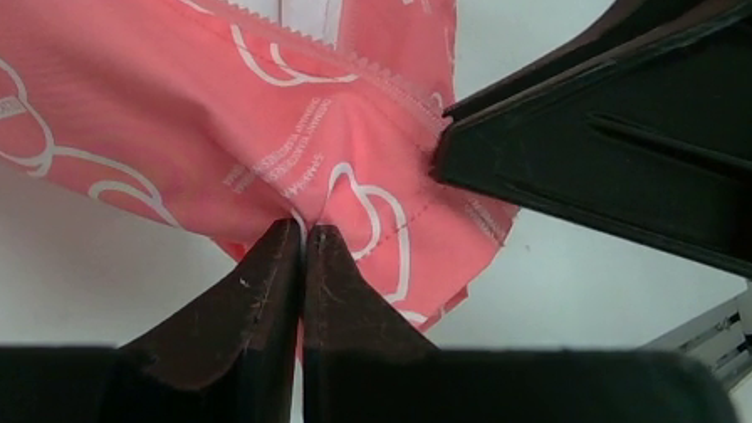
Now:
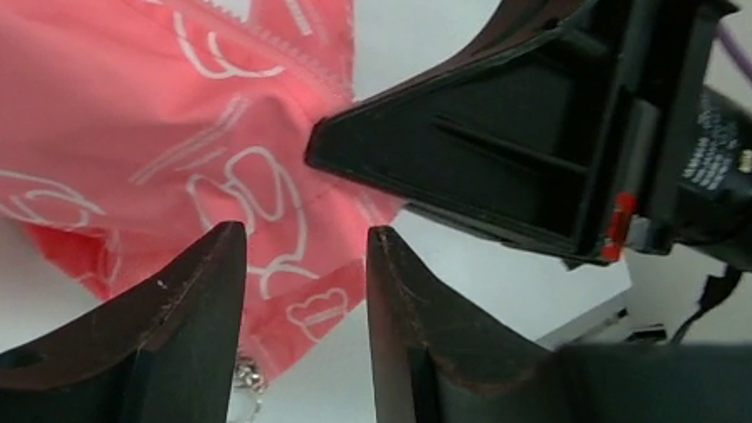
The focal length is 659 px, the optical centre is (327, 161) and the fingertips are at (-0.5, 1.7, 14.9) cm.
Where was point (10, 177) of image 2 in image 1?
[76, 157]
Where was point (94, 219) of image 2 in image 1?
[177, 220]
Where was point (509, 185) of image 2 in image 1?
[694, 201]
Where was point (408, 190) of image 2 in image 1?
[558, 209]
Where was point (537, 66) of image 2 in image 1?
[737, 42]
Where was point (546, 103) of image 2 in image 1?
[749, 91]
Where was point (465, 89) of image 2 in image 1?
[636, 79]
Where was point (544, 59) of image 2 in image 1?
[750, 32]
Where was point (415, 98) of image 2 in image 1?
[568, 94]
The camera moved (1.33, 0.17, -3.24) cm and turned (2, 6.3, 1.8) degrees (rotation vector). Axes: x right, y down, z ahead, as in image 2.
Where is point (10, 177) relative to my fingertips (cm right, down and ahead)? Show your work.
Match in image 1: (76, 157)
Lens distortion: too large to triangulate
Depth ≈ 18.9 cm
Right of the camera = (x − centre x) × depth / focal length = (10 − 327) × 18.9 / 659 = -9.1 cm
Down from the camera = (y − centre y) × depth / focal length = (177 − 161) × 18.9 / 659 = 0.5 cm
From the fingertips = (right, down, depth) − fingertips = (-9.1, 0.5, 18.9) − (-0.5, 1.7, 14.9) = (-8.6, -1.2, 4.0) cm
Between the fingers? no
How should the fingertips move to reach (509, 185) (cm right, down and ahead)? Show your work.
Match in image 1: (694, 201)
Lens distortion: small
With the camera's turn undone = (694, 201) rotated by (-2, -6.3, -1.8) degrees = (606, 212)
Parallax in x = 606 − 509 = 97 px
Pixels from centre = 606 − 327 = 279 px
Depth = (focal length × move right − pixels from centre × move ahead) / parallax = (659 × 1.33 − 279 × (-3.24)) / 97 = (876.47 − (-903.96)) / 97 = 1780.43 / 97 = 18.4 cm
Right of the camera = (x − centre x) × depth / focal length = (509 − 327) × 18.4 / 659 = 5.1 cm
Down from the camera = (y − centre y) × depth / focal length = (185 − 161) × 18.4 / 659 = 0.7 cm
From the fingertips = (right, down, depth) − fingertips = (5.1, 0.7, 18.4) − (-0.5, 1.7, 14.9) = (5.6, -1.0, 3.5) cm
Between the fingers? no
